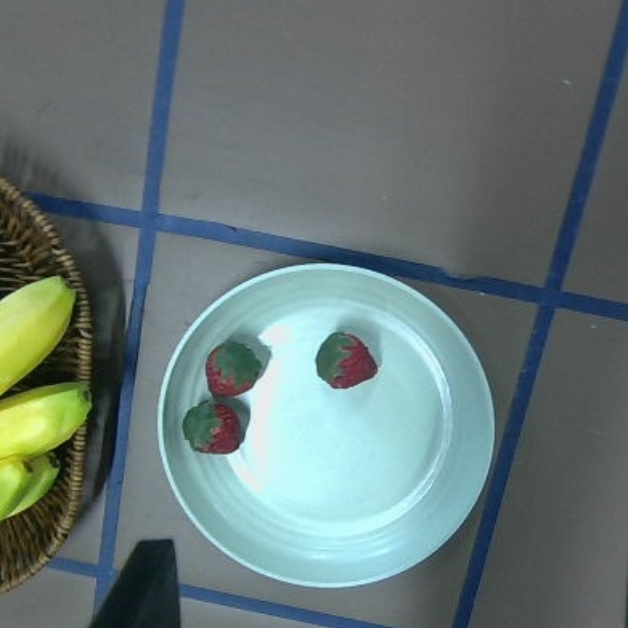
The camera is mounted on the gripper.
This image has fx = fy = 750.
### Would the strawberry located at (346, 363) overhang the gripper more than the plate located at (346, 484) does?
no

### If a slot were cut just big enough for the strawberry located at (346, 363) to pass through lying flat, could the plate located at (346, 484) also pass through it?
no

